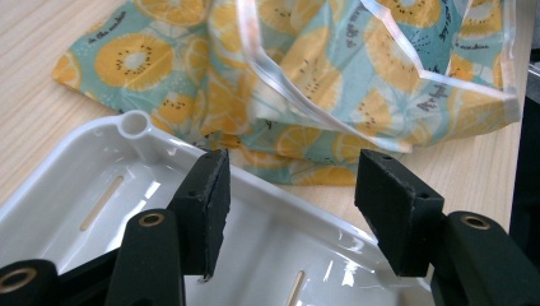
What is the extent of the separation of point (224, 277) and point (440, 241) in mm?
116

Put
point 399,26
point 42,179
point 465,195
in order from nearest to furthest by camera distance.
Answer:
point 42,179 < point 399,26 < point 465,195

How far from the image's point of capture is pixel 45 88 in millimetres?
181

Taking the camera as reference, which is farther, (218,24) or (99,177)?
(99,177)

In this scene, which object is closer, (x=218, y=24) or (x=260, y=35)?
(x=218, y=24)

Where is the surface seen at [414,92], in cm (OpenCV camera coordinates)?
(7.2, -3.0, 13.7)

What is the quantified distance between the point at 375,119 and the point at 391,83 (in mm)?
22

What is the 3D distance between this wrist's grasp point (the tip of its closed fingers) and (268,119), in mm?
31

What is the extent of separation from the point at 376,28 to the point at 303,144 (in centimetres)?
6.8

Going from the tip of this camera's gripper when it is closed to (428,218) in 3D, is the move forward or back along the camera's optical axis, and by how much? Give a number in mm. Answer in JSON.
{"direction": "back", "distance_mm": 44}

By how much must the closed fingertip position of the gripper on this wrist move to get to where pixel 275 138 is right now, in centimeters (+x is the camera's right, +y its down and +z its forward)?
(-0.7, -1.5, 3.0)

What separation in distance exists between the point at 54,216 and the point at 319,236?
0.463ft

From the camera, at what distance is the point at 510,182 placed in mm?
194

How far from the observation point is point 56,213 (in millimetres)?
142

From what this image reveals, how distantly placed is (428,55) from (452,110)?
0.035 m

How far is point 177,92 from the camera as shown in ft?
0.575

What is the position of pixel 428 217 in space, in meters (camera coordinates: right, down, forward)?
(0.040, 0.016, 0.069)

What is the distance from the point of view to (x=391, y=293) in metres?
0.157

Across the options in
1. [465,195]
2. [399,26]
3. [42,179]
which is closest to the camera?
[42,179]

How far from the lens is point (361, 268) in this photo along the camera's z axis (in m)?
0.160

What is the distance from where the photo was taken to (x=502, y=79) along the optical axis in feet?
0.706

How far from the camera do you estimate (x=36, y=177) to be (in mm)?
124

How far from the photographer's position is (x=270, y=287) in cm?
15.2

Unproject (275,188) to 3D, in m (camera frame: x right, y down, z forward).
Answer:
(0.003, 0.017, 0.135)

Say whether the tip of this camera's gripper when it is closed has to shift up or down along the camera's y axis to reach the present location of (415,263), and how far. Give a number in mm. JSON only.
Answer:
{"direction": "down", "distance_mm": 22}

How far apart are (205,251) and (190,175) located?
2.3 cm

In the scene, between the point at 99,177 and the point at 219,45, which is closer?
the point at 219,45
